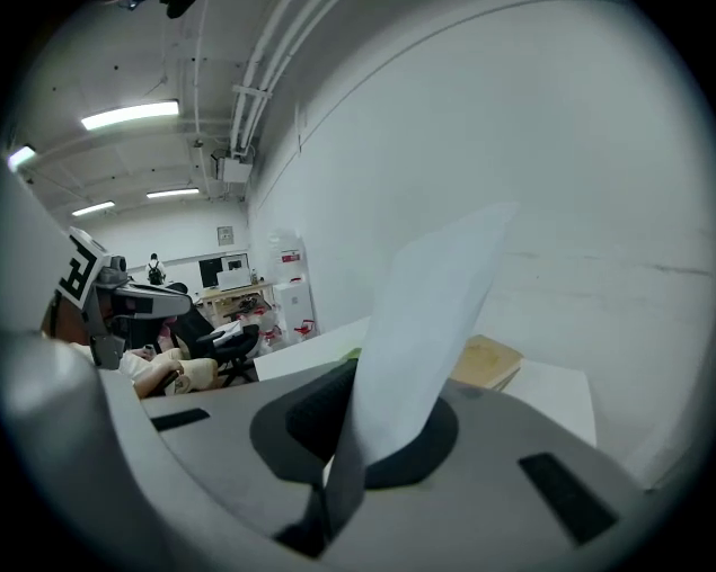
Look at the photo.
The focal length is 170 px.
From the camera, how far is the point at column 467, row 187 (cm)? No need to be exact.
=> approx. 47 cm
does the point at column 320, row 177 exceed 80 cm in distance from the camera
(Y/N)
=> Y
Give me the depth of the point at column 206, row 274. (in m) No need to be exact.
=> approx. 2.34 m
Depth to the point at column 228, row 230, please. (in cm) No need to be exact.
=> approx. 428 cm
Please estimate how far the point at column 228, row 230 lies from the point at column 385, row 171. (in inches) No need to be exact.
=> approx. 218 in
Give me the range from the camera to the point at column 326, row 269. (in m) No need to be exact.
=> approx. 1.28 m
